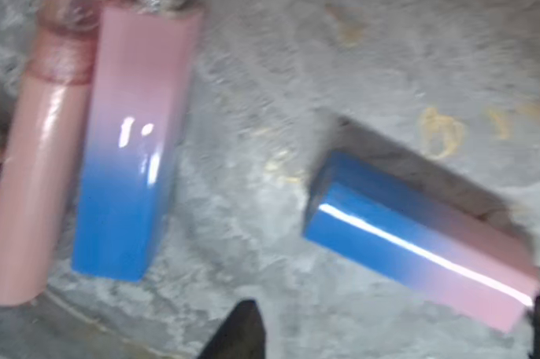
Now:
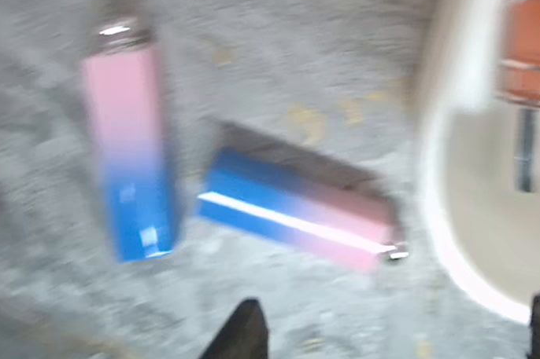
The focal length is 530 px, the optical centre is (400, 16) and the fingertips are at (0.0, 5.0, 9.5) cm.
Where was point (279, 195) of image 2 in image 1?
[399, 217]
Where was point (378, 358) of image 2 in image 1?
out of view
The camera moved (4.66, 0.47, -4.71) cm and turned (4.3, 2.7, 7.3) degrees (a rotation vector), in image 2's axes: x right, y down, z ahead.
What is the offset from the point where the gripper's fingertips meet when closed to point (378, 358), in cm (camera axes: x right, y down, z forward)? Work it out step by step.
Match in image 1: out of view, so can't triangulate
Depth ~ 22.3 cm
Right of the camera ~ -0.9 cm
Down from the camera ~ 13.5 cm
From the fingertips = (right, down, depth) - fingertips = (-0.9, 13.5, 22.3) - (0.0, 5.0, 9.5) = (-0.9, 8.5, 12.8) cm
Between the fingers? no
